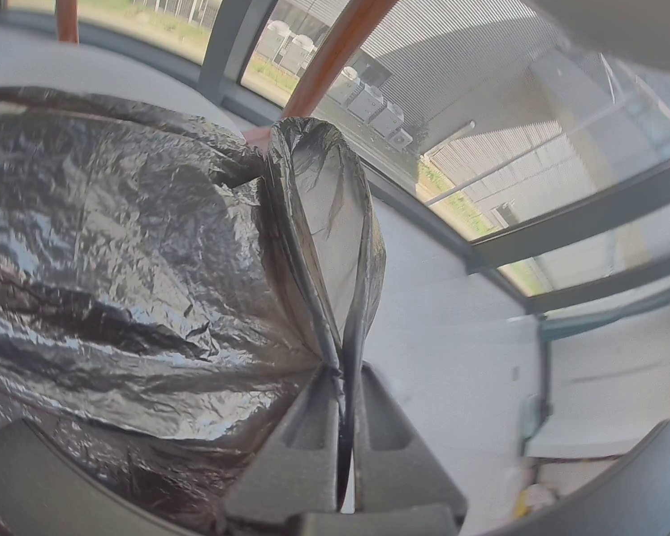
The camera depth at the spot at (447, 406) is 95.2 cm.
Of the spot at (397, 266) and the spot at (367, 77), nearest the camera position is the spot at (367, 77).
Seen from the camera, the spot at (546, 152) lies at a depth of 61.5 cm.
Seen from the camera, the spot at (304, 88) lies at a depth of 15.4 cm.
The actual distance between the spot at (397, 266) and the spot at (304, 88) is close to 86.1 cm.
